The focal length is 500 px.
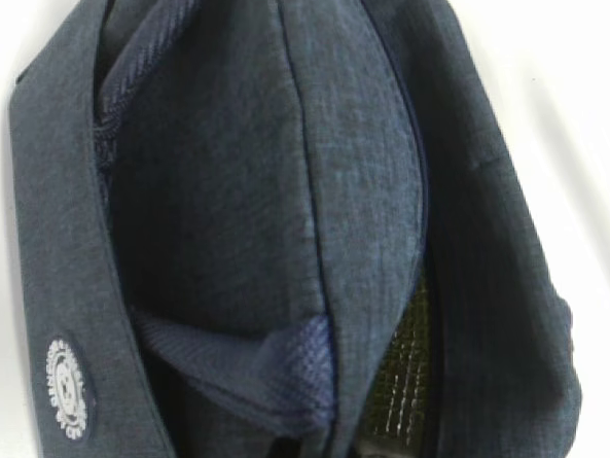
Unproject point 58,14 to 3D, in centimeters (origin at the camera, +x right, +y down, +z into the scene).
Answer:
(-16.0, -13.9, 32.4)

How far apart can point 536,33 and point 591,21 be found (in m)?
0.125

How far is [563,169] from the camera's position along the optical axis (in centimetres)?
51.4

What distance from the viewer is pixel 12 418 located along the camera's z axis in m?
0.258

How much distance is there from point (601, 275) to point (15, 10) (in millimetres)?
528

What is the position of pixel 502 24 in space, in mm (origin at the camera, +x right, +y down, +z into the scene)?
(211, -219, 540)

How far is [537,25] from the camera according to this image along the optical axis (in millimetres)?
568

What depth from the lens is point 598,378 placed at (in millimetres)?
451

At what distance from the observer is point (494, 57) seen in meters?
0.518

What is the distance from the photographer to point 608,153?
0.554m

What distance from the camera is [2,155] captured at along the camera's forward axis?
287 mm

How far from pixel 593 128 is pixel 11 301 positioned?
0.569 m

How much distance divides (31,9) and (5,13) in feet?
0.050

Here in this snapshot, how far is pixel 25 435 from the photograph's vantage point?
10.17 inches

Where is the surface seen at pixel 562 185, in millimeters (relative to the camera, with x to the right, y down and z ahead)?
(254, -43, 505)

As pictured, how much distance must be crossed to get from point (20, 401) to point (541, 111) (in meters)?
0.515

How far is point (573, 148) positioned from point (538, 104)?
2.32 inches

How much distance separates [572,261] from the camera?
1.585 ft
